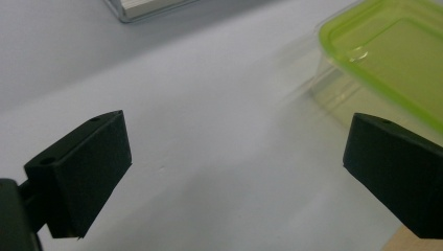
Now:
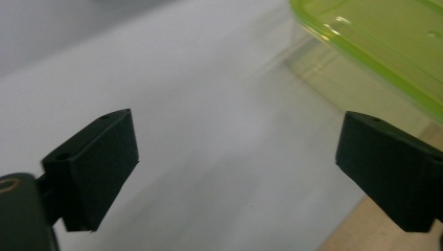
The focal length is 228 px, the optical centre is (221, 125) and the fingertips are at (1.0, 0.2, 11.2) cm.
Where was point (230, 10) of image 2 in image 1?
[256, 40]
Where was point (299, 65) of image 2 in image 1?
[323, 95]
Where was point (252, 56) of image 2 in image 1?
[276, 86]
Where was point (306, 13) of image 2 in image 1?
[333, 46]
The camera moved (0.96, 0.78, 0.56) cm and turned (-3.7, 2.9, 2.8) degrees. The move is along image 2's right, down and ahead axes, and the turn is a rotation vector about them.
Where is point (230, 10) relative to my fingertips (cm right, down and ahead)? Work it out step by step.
Same point in image 1: (256, 40)
Lens distortion: small
With the camera's turn undone = (256, 40) rotated by (3.7, -2.9, -2.8) degrees = (240, 22)
Disparity in y = 22 − 10 = 12 px
Pixels from centre = 22 − 125 = -103 px
Depth = (focal length × move down − pixels from centre × move ahead) / disparity = (228 × 0.78 − (-103) × 0.56) / 12 = (177.84 − (-57.68)) / 12 = 235.52 / 12 = 19.6 cm
Right of the camera = (x − centre x) × depth / focal length = (230 − 221) × 19.6 / 228 = 0.8 cm
Down from the camera = (y − centre y) × depth / focal length = (10 − 125) × 19.6 / 228 = -9.9 cm
From the fingertips = (right, down, depth) − fingertips = (0.8, -9.9, 19.6) − (1.0, 0.2, 11.2) = (-0.2, -10.1, 8.4) cm
Is that point where the fingertips would close? no
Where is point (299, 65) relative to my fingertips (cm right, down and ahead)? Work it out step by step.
Same point in image 1: (323, 95)
Lens distortion: small
With the camera's turn undone = (323, 95) rotated by (3.7, -2.9, -2.8) degrees = (309, 76)
Disparity in y = 76 − 65 = 11 px
Pixels from centre = 76 − 125 = -49 px
Depth = (focal length × move down − pixels from centre × move ahead) / disparity = (228 × 0.78 − (-49) × 0.56) / 11 = (177.84 − (-27.44)) / 11 = 205.28 / 11 = 18.7 cm
Right of the camera = (x − centre x) × depth / focal length = (299 − 221) × 18.7 / 228 = 6.4 cm
Down from the camera = (y − centre y) × depth / focal length = (65 − 125) × 18.7 / 228 = -4.9 cm
From the fingertips = (right, down, depth) − fingertips = (6.4, -4.9, 18.7) − (1.0, 0.2, 11.2) = (5.4, -5.1, 7.5) cm
Is that point where the fingertips would close? no
